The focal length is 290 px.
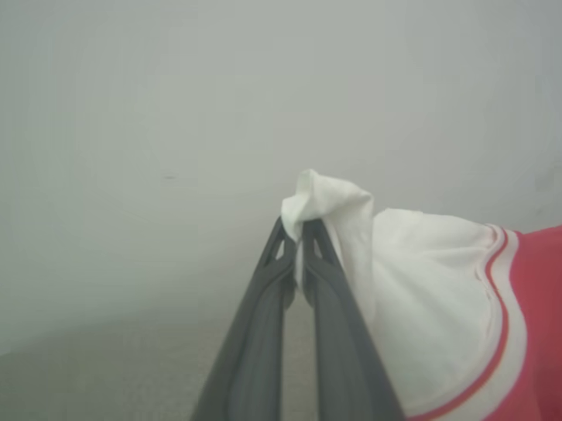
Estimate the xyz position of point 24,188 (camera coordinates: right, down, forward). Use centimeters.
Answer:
(-37.7, -3.2, 44.0)

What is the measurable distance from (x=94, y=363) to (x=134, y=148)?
283mm

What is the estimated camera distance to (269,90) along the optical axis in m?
0.432

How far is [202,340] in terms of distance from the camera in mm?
352

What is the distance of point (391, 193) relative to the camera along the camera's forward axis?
527 millimetres

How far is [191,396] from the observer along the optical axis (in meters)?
0.285

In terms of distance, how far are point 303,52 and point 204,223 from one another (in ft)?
1.034

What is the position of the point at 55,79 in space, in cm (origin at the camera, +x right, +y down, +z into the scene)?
(-30.2, -17.7, 39.3)

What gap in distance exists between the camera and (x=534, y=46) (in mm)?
438

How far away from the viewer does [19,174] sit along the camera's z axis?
1.416ft

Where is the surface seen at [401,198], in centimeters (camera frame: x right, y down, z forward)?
(23.2, -2.3, 53.4)

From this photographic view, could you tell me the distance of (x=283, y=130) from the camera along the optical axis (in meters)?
0.457

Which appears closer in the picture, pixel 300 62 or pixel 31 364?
pixel 31 364

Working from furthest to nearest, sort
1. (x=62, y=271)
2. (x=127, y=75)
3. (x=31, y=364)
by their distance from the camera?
(x=62, y=271)
(x=127, y=75)
(x=31, y=364)

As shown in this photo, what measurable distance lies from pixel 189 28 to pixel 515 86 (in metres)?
0.566

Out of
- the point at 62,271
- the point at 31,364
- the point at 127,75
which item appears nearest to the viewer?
the point at 31,364

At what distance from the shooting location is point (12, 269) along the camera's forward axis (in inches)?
19.07

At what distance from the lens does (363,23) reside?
0.402m

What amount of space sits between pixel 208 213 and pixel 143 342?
0.209 meters

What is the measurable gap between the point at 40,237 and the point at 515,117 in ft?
2.839

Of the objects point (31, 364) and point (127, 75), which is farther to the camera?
point (127, 75)

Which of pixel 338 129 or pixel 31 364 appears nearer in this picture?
pixel 31 364

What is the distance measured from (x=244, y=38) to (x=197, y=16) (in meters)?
0.067
